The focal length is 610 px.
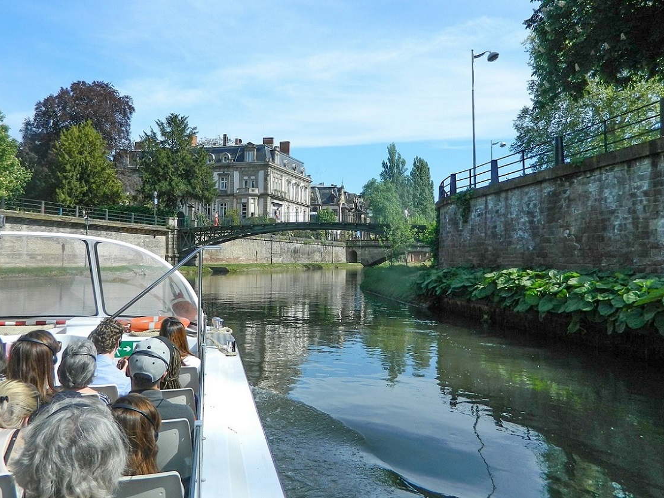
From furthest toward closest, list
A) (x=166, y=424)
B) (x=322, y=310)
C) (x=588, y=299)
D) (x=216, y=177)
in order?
(x=216, y=177) > (x=322, y=310) > (x=588, y=299) > (x=166, y=424)

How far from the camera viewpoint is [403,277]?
2560 centimetres

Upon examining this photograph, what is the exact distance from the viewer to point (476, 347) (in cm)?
1178

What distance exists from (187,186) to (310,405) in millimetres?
43233

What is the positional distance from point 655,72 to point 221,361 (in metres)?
11.7

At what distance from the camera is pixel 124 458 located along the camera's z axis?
175cm

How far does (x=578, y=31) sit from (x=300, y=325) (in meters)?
9.38

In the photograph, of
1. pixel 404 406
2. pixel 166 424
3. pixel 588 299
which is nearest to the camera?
pixel 166 424

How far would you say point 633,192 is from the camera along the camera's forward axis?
498 inches

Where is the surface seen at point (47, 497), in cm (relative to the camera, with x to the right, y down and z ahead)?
(-77, 67, 166)

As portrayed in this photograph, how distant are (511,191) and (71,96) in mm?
37425

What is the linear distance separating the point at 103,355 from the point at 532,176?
14.5m

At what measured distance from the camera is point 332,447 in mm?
5762

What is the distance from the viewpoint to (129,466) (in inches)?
90.8

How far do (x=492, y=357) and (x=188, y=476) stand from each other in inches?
337

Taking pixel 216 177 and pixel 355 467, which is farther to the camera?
pixel 216 177

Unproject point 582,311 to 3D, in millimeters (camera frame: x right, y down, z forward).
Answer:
(4599, 1142, 11113)

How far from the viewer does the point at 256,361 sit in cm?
1050

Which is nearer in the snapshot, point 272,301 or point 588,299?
point 588,299

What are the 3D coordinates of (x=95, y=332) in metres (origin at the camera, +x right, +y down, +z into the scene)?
(-1.68, 0.59, 4.35)

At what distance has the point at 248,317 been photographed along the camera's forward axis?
17678 millimetres

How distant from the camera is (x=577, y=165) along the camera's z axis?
569 inches

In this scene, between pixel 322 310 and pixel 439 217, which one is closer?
pixel 322 310
